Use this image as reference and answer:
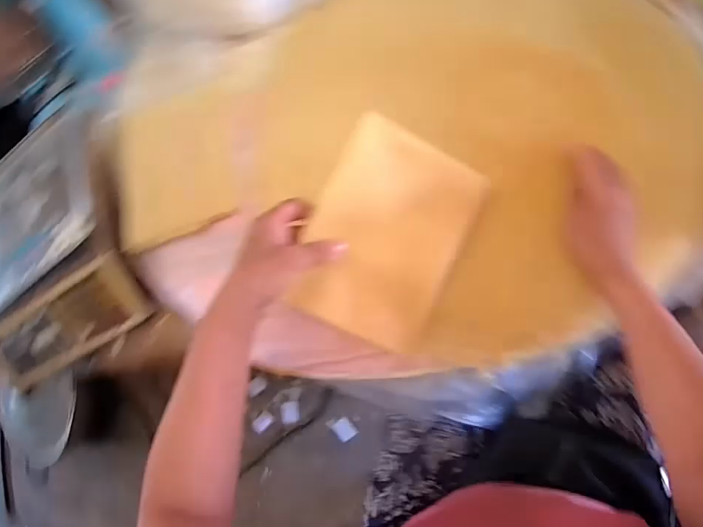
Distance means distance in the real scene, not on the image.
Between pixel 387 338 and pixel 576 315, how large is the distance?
0.197 meters

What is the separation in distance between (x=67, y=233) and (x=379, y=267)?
15.24 inches

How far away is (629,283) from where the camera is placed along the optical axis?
1.171 ft

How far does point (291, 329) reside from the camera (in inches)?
18.40

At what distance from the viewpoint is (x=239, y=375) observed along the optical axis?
355mm

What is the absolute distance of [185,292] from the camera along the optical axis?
50.9 centimetres

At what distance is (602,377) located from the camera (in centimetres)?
45.7

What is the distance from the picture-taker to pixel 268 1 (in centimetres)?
54.6

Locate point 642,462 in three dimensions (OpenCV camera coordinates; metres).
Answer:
(0.276, 0.205, 0.353)

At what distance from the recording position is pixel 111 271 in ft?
1.700

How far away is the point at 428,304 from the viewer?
0.425m

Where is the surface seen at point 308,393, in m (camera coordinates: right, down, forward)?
(-0.101, 0.283, 0.971)

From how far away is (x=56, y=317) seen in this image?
53.2cm

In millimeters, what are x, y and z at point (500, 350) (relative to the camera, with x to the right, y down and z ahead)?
(149, 90, 439)
